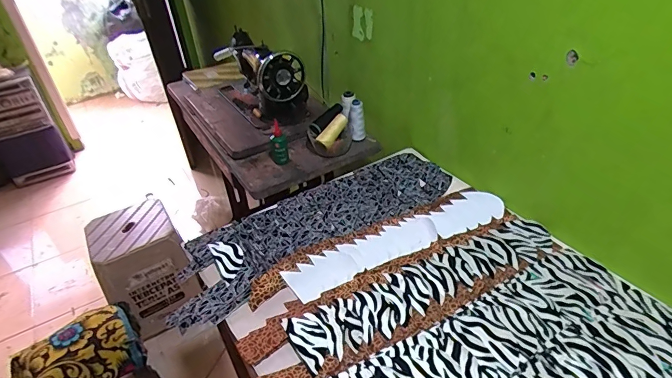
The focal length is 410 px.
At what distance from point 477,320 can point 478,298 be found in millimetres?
45

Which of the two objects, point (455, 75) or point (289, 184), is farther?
point (289, 184)

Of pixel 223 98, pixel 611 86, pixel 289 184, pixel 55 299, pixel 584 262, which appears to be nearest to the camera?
pixel 611 86

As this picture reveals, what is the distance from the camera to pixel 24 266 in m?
2.094

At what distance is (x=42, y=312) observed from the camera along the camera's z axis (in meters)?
1.744

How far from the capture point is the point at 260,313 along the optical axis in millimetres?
715

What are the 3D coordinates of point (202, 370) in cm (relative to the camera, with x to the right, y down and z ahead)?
(-49.2, 66.7, 151.4)

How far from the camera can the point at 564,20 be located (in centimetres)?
65.0

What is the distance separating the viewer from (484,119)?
0.871 m

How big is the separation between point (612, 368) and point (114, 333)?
3.892 ft

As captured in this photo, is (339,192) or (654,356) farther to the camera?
(339,192)

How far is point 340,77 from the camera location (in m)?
1.361

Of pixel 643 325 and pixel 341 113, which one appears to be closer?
pixel 643 325

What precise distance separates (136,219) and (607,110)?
4.925 ft

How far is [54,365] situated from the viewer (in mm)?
1085

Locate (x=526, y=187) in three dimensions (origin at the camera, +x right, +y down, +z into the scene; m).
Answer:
(0.385, -0.003, 0.831)

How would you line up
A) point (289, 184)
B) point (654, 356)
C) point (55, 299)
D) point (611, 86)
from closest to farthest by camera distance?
1. point (654, 356)
2. point (611, 86)
3. point (289, 184)
4. point (55, 299)

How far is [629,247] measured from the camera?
712 millimetres

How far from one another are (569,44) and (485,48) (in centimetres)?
17.9

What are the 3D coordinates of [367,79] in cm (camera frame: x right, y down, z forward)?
(9.6, -33.5, 126.3)

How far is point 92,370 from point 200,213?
98.8 cm

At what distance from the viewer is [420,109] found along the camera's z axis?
1062 mm

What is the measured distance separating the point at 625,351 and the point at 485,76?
0.533 meters
